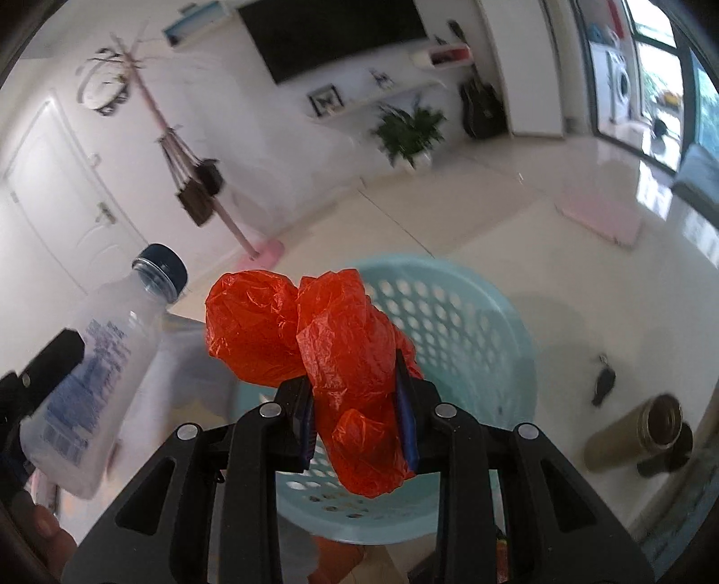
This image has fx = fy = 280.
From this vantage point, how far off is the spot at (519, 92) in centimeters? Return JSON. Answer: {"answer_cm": 134.7}
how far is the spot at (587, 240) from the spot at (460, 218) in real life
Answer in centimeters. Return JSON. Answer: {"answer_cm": 85.2}
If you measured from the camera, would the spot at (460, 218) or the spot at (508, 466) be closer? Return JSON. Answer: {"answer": "spot at (508, 466)"}
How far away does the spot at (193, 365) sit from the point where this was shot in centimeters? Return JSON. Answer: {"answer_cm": 21.1}
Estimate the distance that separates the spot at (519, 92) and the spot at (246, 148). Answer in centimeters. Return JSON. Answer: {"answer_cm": 192.0}
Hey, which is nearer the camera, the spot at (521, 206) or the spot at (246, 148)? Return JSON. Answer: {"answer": "spot at (521, 206)"}
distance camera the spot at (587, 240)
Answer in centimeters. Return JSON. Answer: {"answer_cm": 46.4}
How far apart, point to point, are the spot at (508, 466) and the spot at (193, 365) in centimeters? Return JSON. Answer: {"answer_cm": 24.5}
